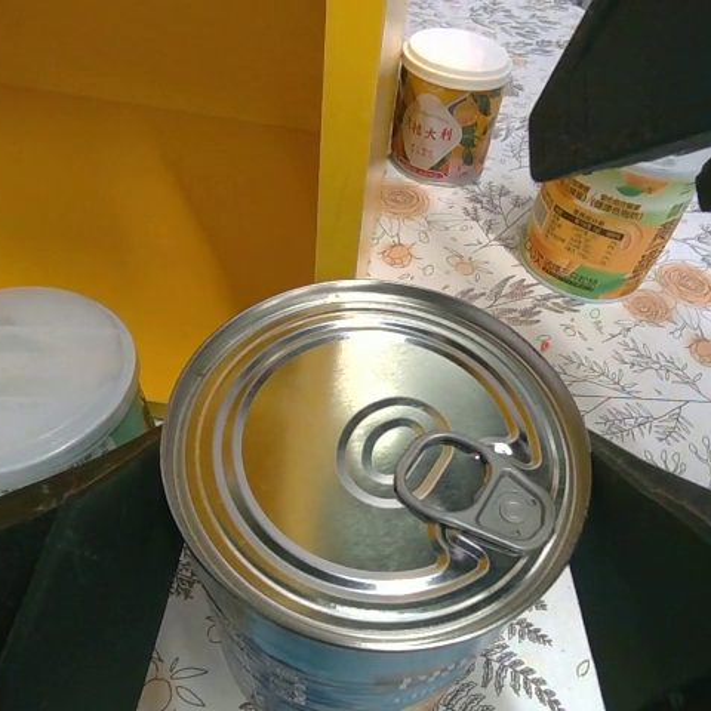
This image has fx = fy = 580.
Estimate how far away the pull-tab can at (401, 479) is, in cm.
11.4
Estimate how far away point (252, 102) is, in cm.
36.9
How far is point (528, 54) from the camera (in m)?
0.542
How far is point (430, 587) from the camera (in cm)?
9.8
